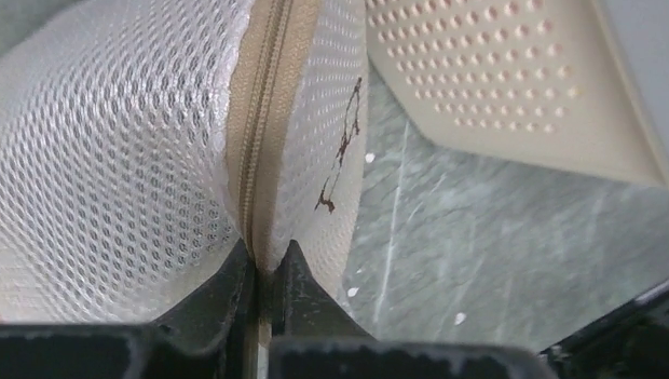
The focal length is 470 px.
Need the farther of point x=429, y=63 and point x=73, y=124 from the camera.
point x=429, y=63
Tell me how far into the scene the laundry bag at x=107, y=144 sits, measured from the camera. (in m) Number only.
0.11
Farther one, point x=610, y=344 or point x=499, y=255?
point x=610, y=344
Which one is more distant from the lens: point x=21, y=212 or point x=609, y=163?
point x=609, y=163
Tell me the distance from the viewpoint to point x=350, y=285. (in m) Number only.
0.33
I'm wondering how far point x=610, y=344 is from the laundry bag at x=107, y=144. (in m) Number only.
0.51
